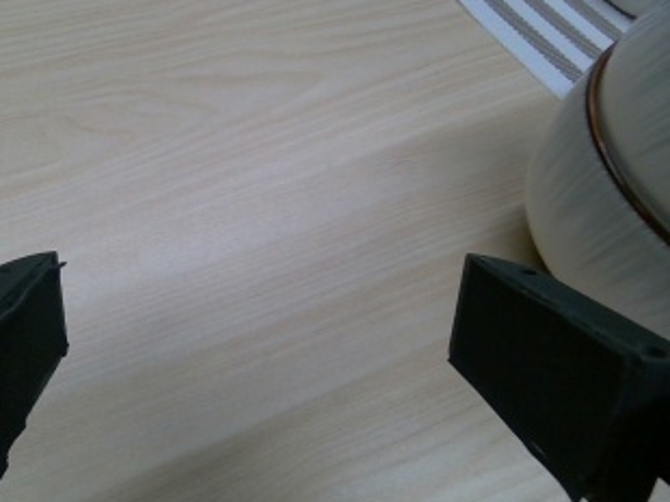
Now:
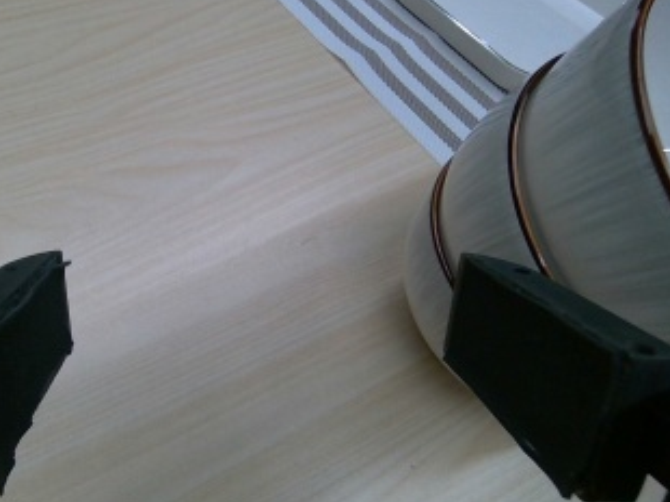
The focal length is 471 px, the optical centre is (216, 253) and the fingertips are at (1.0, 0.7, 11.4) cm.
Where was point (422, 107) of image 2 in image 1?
[530, 30]
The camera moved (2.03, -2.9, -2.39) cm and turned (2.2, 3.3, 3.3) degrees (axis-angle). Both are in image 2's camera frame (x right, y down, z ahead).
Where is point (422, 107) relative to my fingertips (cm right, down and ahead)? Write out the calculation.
Match in image 1: (530, 30)
Lens distortion: small
With the camera's turn undone = (530, 30) rotated by (-2.2, -3.3, -3.3) degrees = (475, 43)
Parallax in y = 43 - 107 = -64 px
Pixels from centre = 43 - 253 = -210 px
Depth = (focal length * move down - pixels from centre * move ahead) / parallax = (471 * (-2.9) - (-210) * (-2.39)) / (-64) = (-1365.9 - 501.9) / (-64) = -1867.8 / (-64) = 29.2 cm
Right of the camera = (x - centre x) * depth / focal length = (422 - 216) * 29.2 / 471 = 12.8 cm
Down from the camera = (y - centre y) * depth / focal length = (107 - 253) * 29.2 / 471 = -9.1 cm
From the fingertips = (right, down, depth) - fingertips = (12.8, -9.1, 29.2) - (1.0, 0.7, 11.4) = (11.8, -9.8, 17.8) cm
Between the fingers? no
